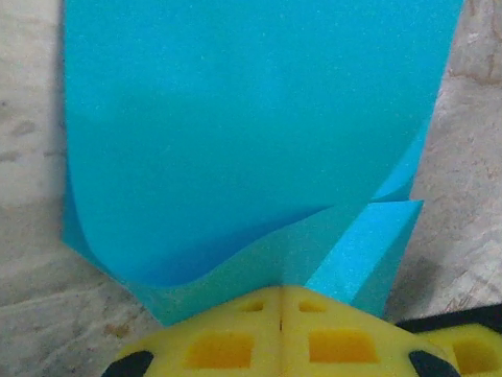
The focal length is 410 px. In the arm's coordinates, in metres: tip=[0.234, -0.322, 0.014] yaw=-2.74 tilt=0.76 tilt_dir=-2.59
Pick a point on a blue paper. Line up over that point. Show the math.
Blue paper: pixel (257, 50)
Where the gripper would land: (273, 307)
Offset right in the picture ≈ -0.005 m
Offset up in the picture ≈ 0.057 m
Picture right, in the arm's axes = (cos(yaw), sin(yaw)) = (cos(-2.74), sin(-2.74)) = (-0.920, -0.391)
Picture up, in the arm's axes = (-sin(yaw), cos(yaw)) = (0.391, -0.920)
Move = offset right * picture right + offset up * picture up = -0.005 * (-0.920, -0.391) + 0.057 * (0.391, -0.920) = (0.027, -0.050) m
Target = tip + move = (0.234, -0.322) + (0.027, -0.050) = (0.261, -0.372) m
Length of the move = sqrt(0.027^2 + (-0.050)^2) = 0.057 m
Already lined up (within 0.02 m)? 0.057 >= 0.02, so no
